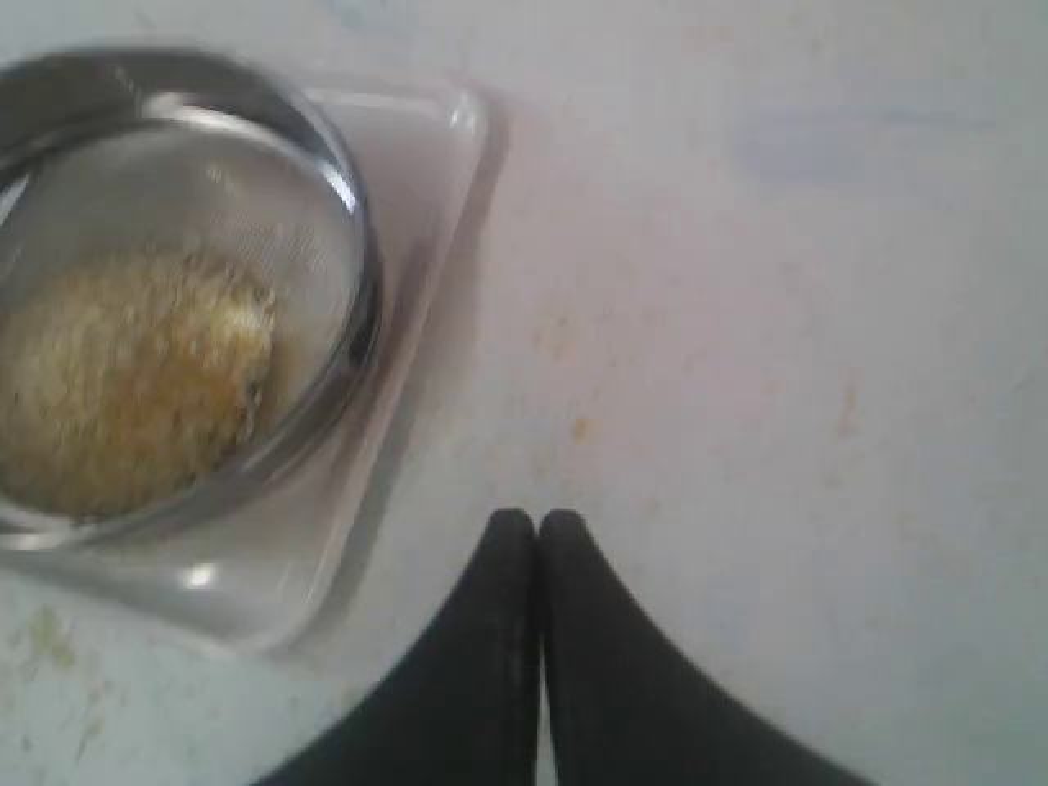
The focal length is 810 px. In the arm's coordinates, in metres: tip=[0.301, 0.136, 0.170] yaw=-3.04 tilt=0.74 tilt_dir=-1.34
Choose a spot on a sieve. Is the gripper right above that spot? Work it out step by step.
Sieve: pixel (140, 151)
Where the gripper would land: (570, 638)
Gap right in the picture: about -0.182 m
Gap up in the picture: about 0.195 m
Picture right, in the arm's axes = (cos(yaw), sin(yaw)) = (cos(-3.04), sin(-3.04)) = (-0.995, -0.101)
Picture up, in the arm's axes = (-sin(yaw), cos(yaw)) = (0.101, -0.995)
Move = gap right * picture right + gap up * picture up = -0.182 * (-0.995, -0.101) + 0.195 * (0.101, -0.995) = (0.201, -0.176) m
New position = tip + move = (0.301, 0.136) + (0.201, -0.176) = (0.502, -0.040) m
Length of the move = sqrt(0.201^2 + (-0.176)^2) = 0.267 m
Lined up (within 0.02 m)? 0.267 >= 0.02, so no
